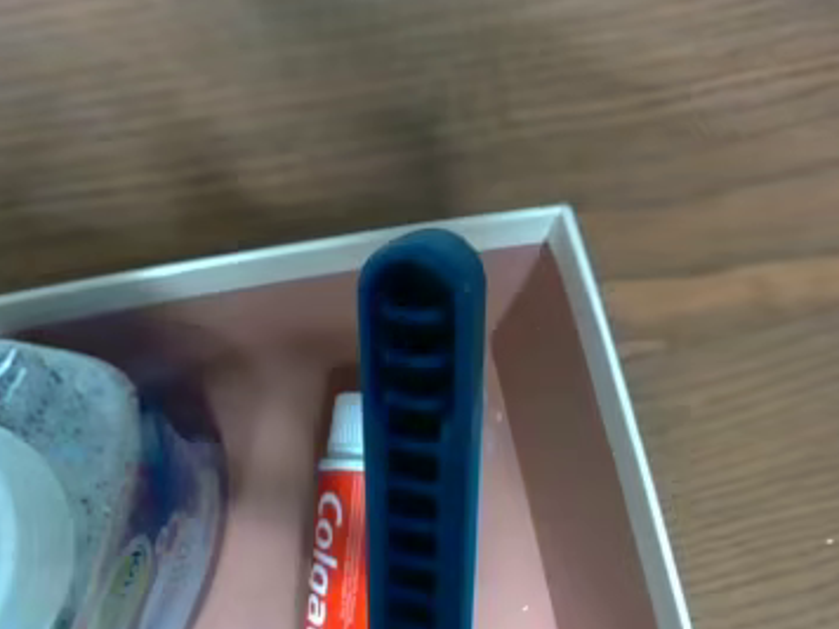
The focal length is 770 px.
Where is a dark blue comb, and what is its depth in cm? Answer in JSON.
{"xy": [423, 286], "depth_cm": 6.8}
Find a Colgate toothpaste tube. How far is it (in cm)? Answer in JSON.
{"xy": [338, 535], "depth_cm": 20.5}
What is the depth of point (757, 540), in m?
0.231
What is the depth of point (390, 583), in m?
0.079
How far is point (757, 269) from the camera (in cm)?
24.8
